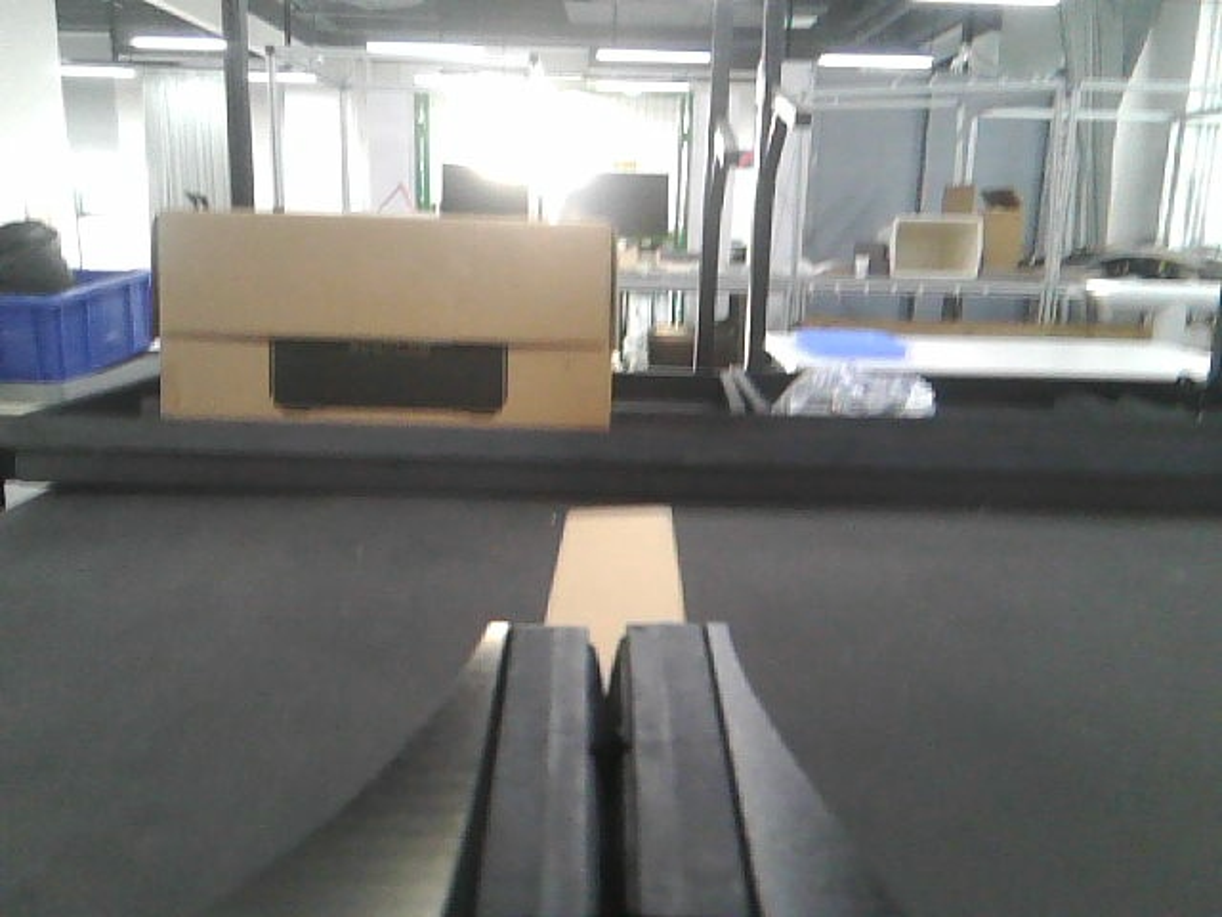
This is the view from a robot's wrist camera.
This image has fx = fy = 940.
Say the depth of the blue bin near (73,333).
Around 1.56 m

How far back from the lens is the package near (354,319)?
Around 0.98 m

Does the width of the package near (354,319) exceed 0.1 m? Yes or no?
Yes

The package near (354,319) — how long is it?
Around 0.47 m

